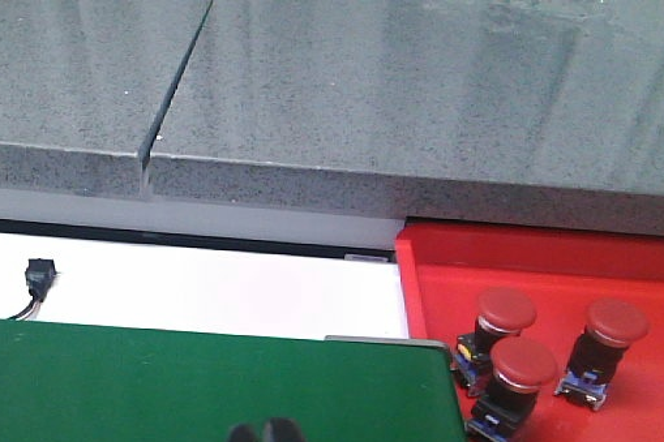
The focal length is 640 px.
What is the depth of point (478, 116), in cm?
59.0
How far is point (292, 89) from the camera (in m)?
0.619
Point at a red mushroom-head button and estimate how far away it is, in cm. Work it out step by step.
Location: (617, 322)
Endpoints: (594, 301), (634, 340)
Apparent span = sqrt((634 - 594)^2 + (340 - 301)^2) = 56 px
True span ≈ 3.5 cm
Distance = focal length * true span / apparent span = 640 * 3.5 / 56 = 40.0 cm
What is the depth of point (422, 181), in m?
0.510
